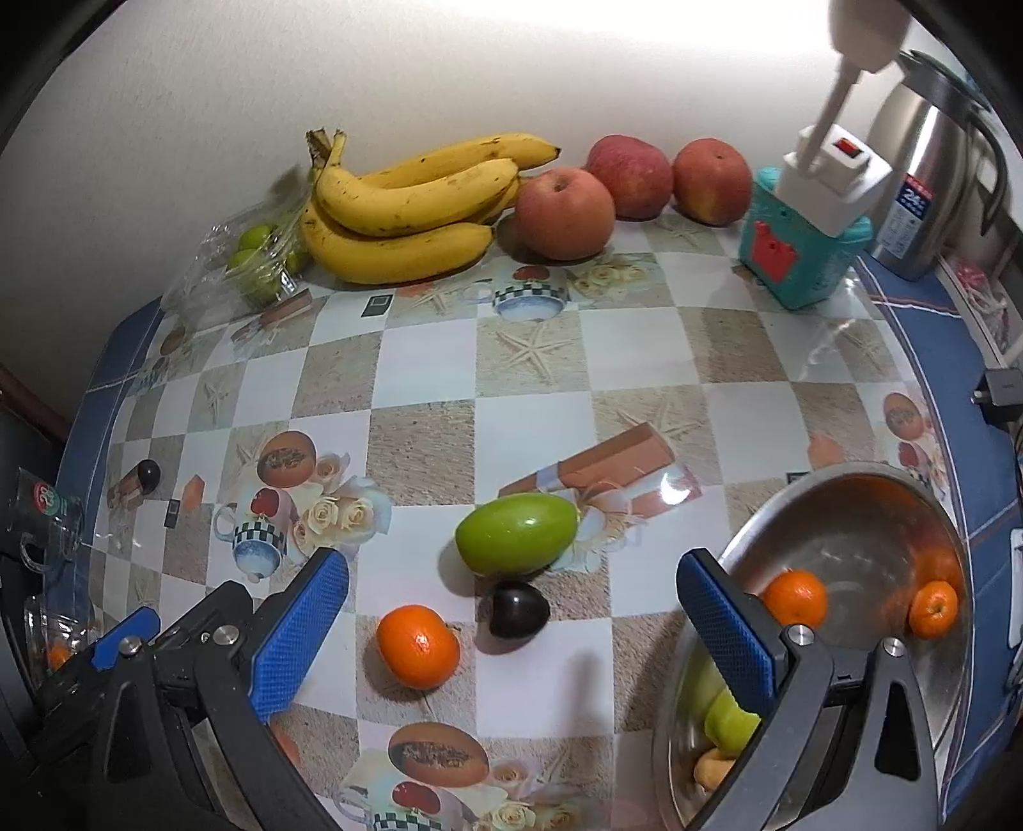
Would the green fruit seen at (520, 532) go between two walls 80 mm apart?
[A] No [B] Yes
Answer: B
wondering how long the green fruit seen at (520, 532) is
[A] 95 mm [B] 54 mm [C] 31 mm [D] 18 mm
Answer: B
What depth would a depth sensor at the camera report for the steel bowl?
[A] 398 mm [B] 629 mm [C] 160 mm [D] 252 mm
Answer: C
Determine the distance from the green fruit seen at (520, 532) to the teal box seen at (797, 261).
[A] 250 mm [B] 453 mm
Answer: A
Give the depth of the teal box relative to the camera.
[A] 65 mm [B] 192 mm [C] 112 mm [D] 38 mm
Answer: B
